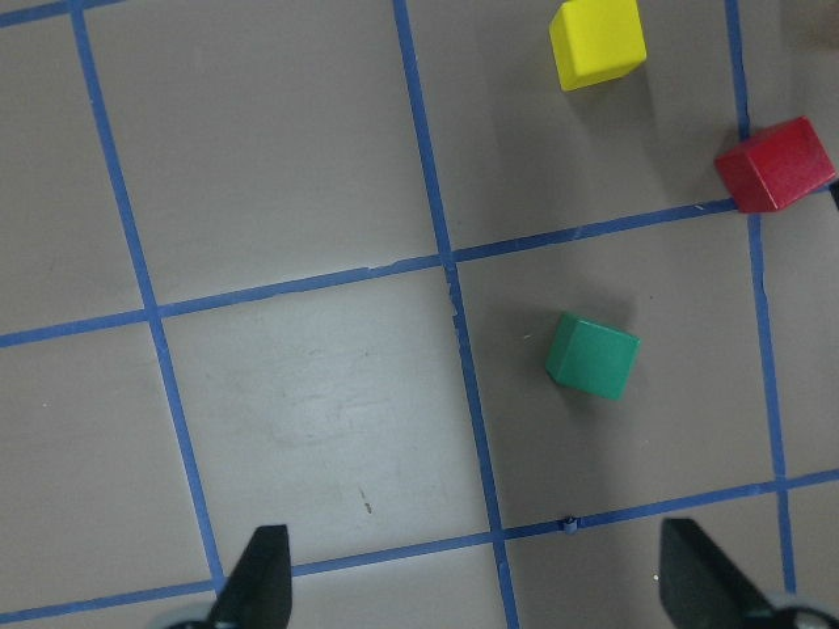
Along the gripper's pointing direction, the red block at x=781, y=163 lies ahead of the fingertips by 272 mm.
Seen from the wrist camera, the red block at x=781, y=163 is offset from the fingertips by 236 mm to the right.
